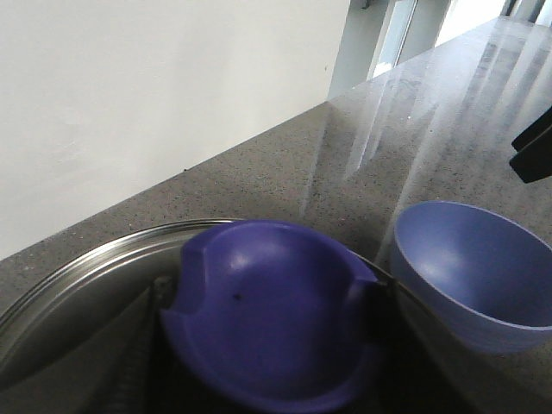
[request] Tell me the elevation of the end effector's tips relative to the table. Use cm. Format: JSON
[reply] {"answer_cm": 18.8}
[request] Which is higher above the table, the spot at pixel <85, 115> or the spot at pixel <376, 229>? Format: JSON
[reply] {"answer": "spot at pixel <85, 115>"}
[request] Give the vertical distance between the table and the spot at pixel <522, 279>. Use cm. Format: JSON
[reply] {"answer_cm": 3.7}
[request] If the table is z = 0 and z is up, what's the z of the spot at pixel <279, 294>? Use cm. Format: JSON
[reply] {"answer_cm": 18.5}
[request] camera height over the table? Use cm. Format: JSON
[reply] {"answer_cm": 28.0}
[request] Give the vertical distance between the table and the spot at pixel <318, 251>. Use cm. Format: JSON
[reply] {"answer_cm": 19.3}
